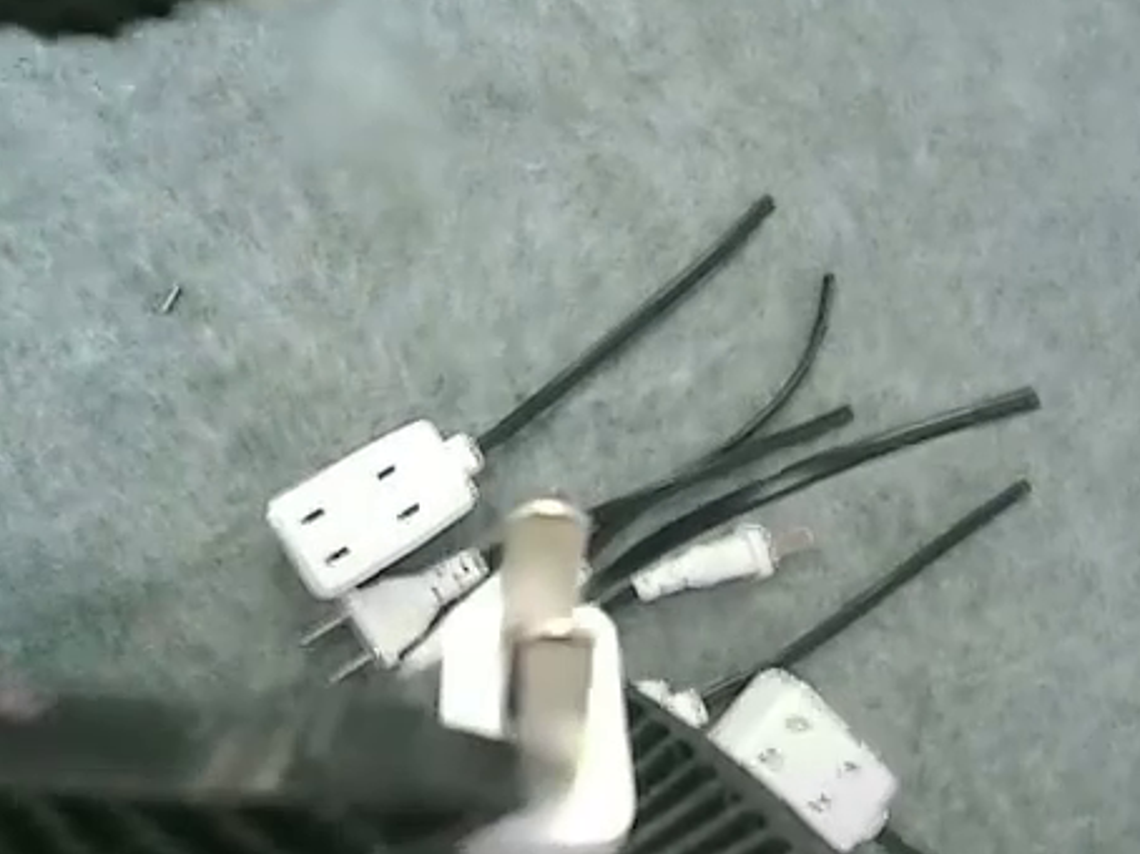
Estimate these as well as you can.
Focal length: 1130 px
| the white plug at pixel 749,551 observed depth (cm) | 32 |
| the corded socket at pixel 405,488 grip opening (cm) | 3 |
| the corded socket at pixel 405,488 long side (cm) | 6 |
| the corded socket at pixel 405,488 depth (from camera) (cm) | 30 |
